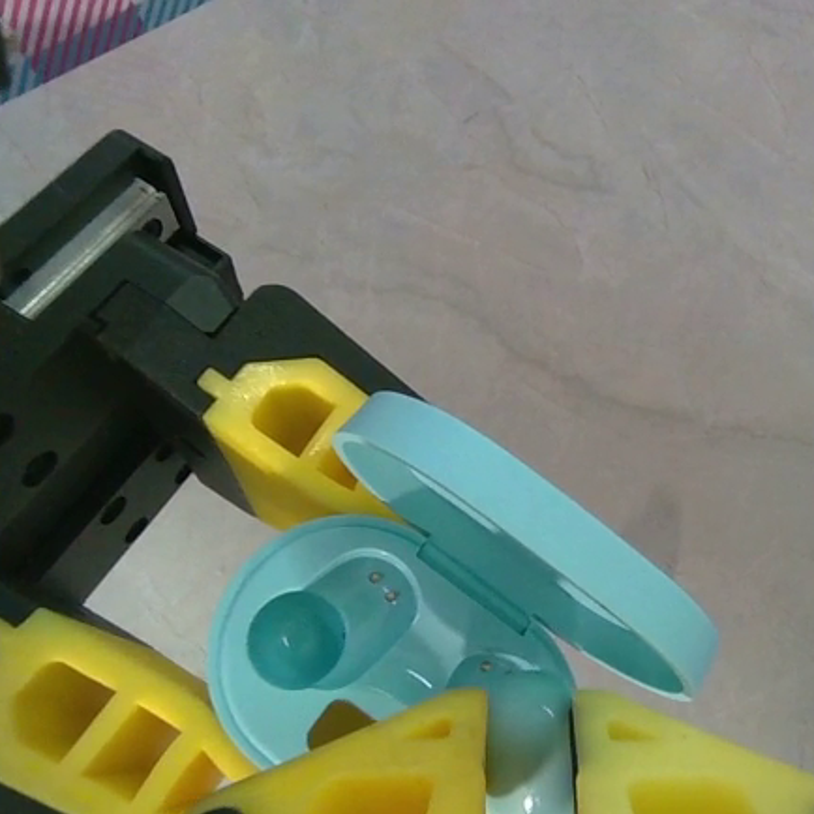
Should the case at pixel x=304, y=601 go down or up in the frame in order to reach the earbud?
down

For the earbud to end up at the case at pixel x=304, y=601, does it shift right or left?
left

